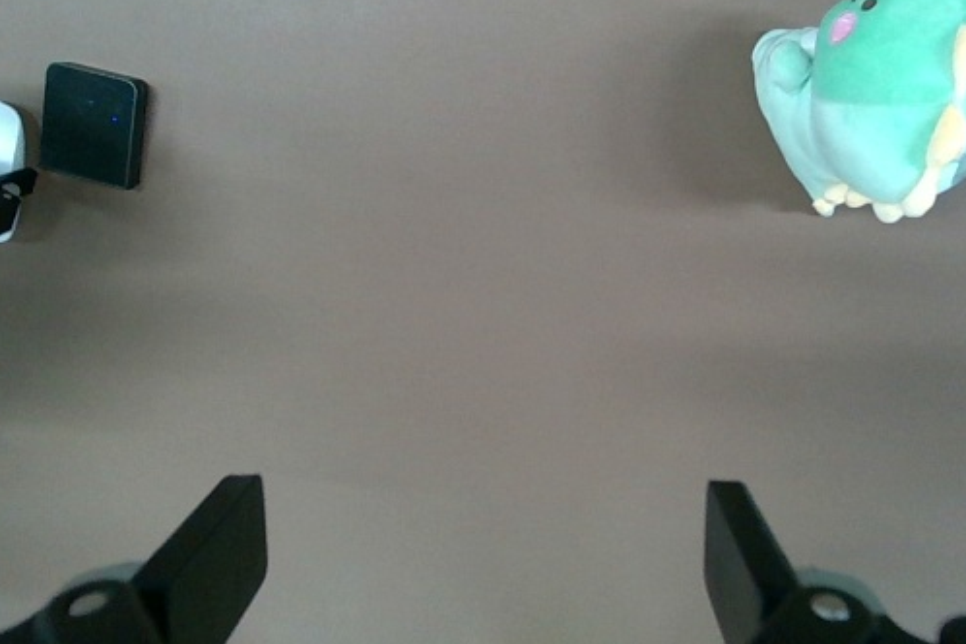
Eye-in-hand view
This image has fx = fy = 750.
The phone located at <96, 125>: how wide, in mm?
~80 mm

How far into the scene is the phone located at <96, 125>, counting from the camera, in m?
~0.565 m

